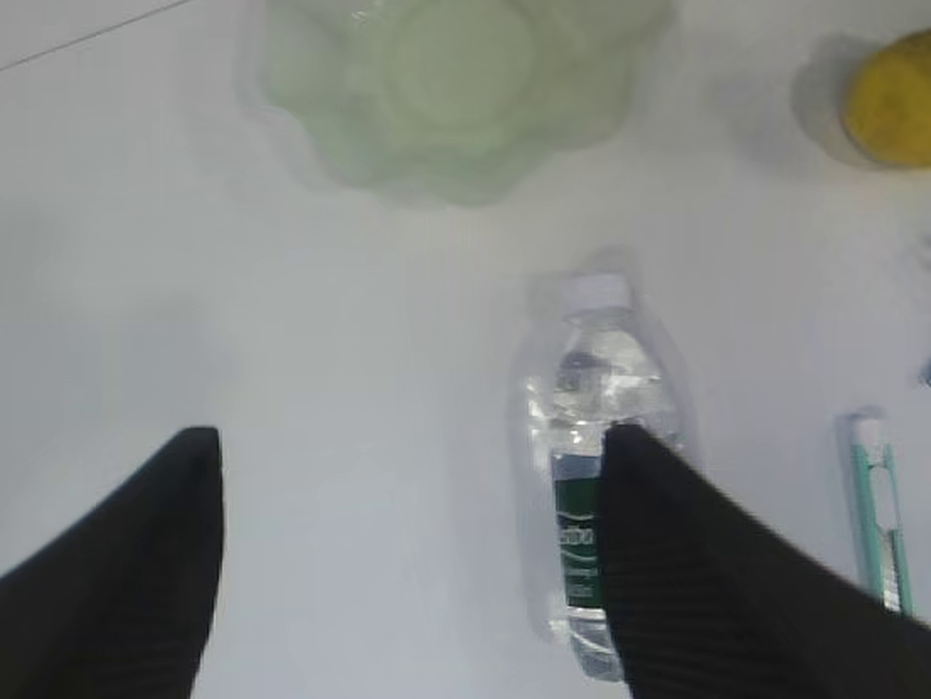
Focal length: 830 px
Prompt: Trimming one side off the image so that the bottle at (x=611, y=379) is cut out, which side goes, the right or left?
Response: right

Prompt: If I add a logo on one half, which half makes it overlap the bottle at (x=611, y=379), left or right?
Response: right

